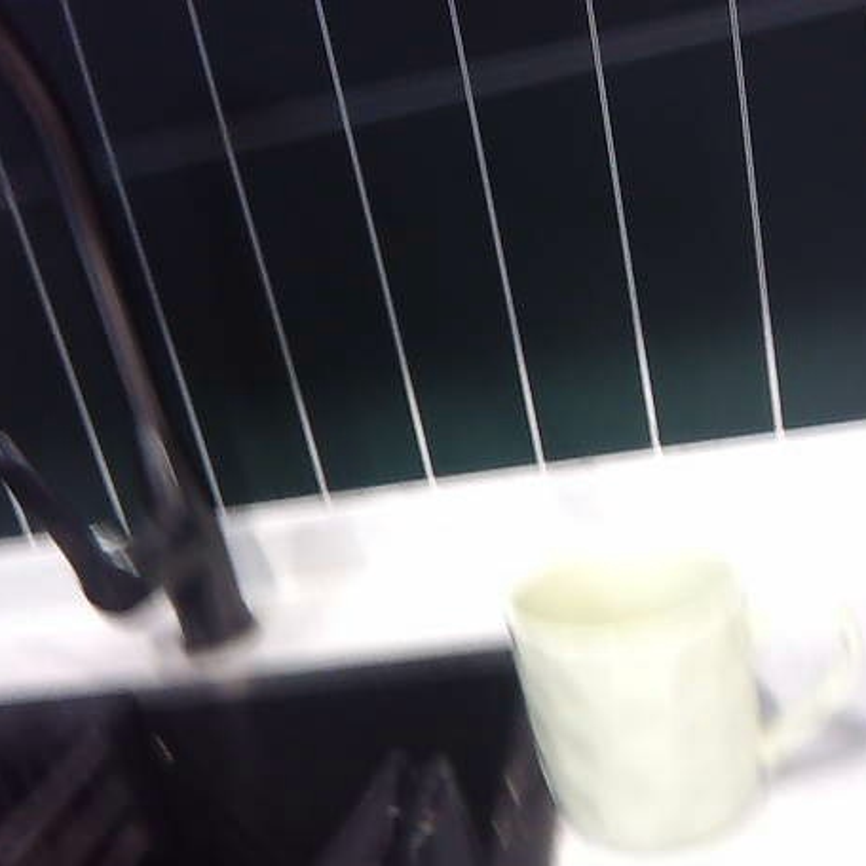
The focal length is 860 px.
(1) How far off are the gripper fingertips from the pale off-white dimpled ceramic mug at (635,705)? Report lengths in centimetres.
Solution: 20.9 centimetres.
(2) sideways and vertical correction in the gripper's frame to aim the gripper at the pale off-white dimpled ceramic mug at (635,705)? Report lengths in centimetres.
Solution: 4.9 centimetres to the right, 14.4 centimetres down.
